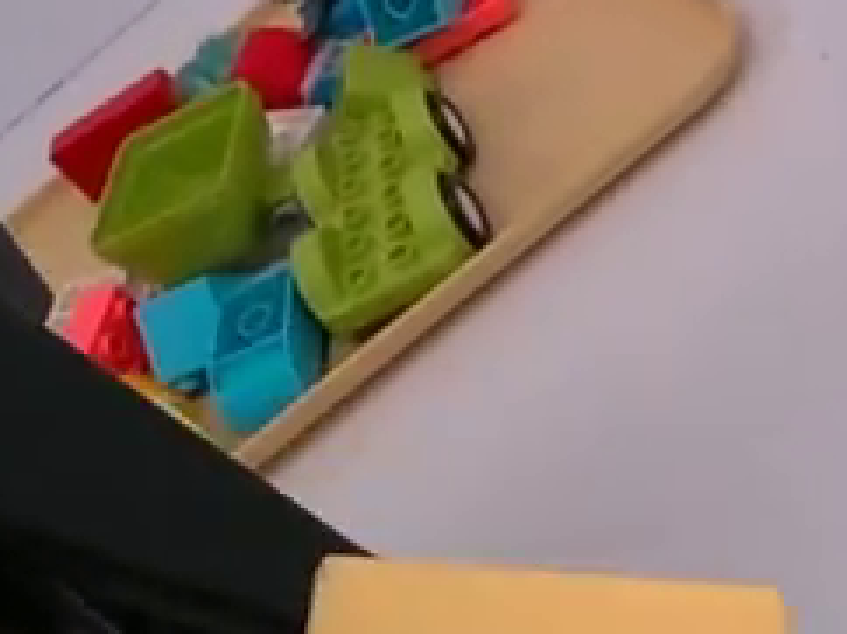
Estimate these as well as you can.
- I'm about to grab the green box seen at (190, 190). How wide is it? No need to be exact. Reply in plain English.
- roughly 3 in
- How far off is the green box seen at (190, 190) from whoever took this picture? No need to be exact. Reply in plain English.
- Approximately 20 in.
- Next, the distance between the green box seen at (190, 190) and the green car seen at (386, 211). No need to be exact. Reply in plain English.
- I'd say 3 in.
